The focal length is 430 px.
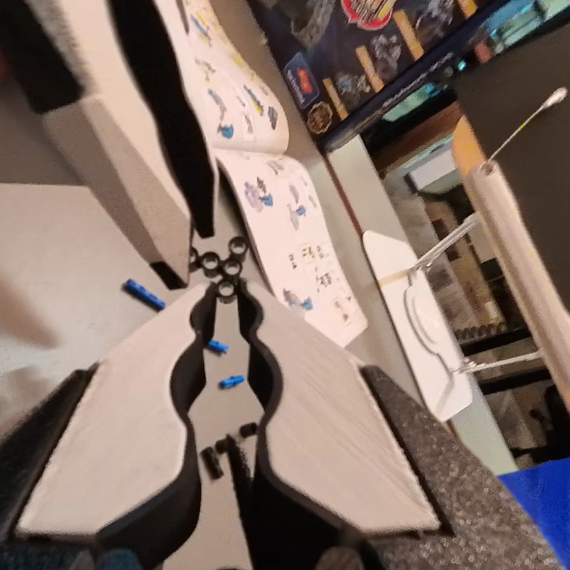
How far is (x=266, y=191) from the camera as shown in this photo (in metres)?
0.348

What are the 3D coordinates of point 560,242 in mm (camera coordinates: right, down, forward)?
(228, -32, 404)

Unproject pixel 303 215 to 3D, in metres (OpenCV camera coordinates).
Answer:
(0.012, -0.058, 0.388)

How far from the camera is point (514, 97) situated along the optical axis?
0.442m

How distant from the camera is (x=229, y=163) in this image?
32.3 cm

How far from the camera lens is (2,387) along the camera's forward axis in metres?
0.145

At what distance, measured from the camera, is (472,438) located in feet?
1.724

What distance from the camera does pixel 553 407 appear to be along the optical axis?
2.181 meters

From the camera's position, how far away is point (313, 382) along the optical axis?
0.090 m

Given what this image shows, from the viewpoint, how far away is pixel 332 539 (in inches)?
2.45

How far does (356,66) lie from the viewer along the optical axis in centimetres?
47.6

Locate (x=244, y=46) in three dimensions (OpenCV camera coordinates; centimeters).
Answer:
(-4.9, -24.4, 47.2)
